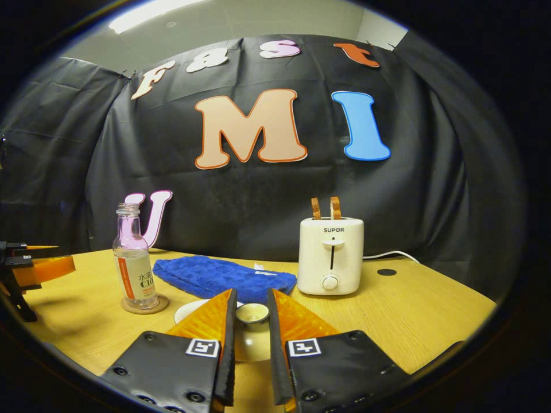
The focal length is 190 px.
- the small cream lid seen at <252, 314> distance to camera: 4.4 inches
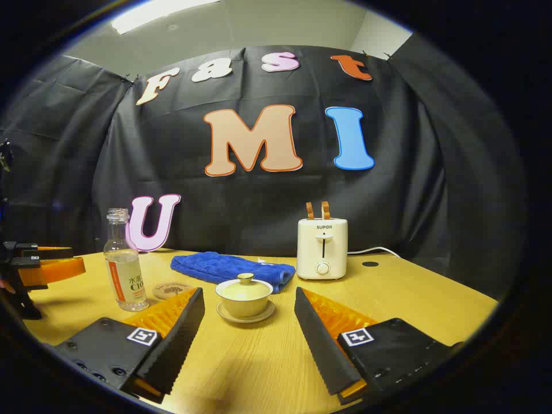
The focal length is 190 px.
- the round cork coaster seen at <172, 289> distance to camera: 12.5 inches
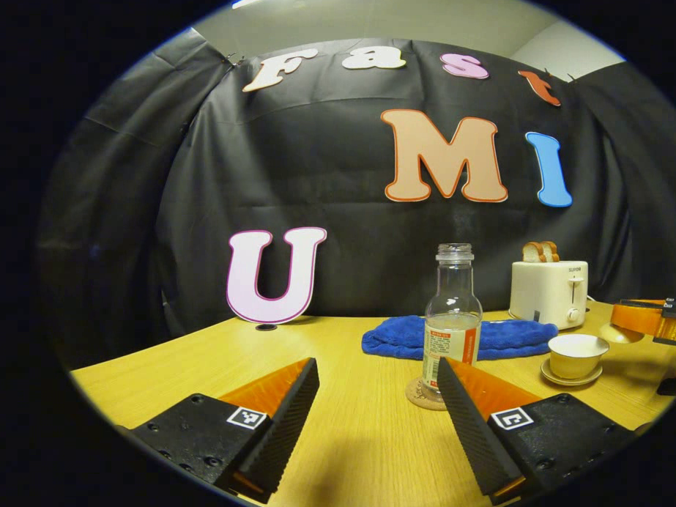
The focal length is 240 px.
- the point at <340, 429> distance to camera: 6.6 inches
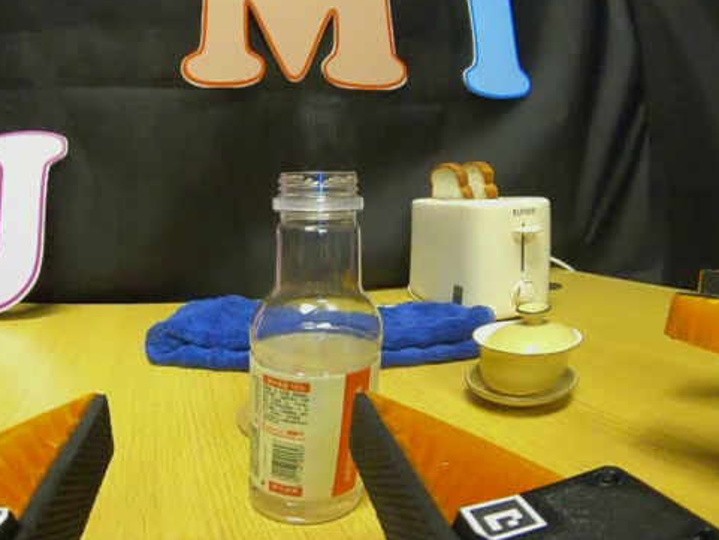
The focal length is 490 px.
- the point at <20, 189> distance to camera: 19.8 inches
